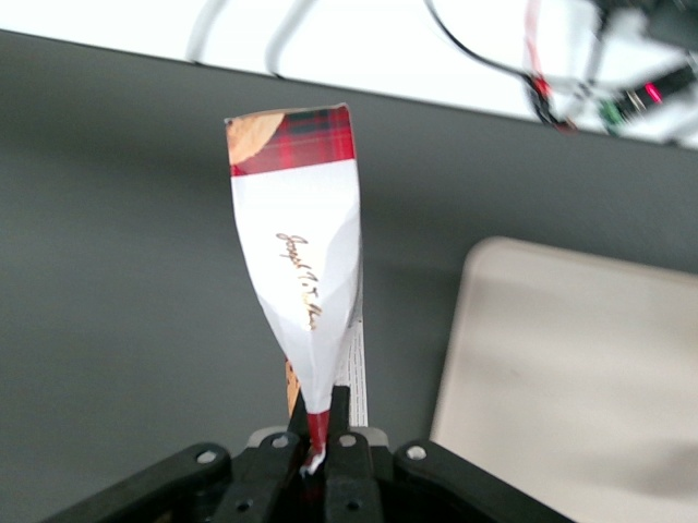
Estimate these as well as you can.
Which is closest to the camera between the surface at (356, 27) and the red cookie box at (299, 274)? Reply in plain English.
Of the surface at (356, 27) and the red cookie box at (299, 274), the camera is closer to the red cookie box at (299, 274).

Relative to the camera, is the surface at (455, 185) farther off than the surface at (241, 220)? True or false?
True

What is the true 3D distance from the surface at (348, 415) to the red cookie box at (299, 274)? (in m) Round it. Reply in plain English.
Measured point to point, the surface at (348, 415) and the red cookie box at (299, 274) are 0.05 m apart.

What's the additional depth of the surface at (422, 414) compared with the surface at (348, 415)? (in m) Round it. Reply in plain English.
Relative to the surface at (348, 415), the surface at (422, 414) is further back by 0.29 m.

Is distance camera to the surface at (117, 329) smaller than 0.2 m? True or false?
False

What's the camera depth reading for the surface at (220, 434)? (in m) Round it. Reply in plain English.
From the lens, the surface at (220, 434) is about 0.44 m away.

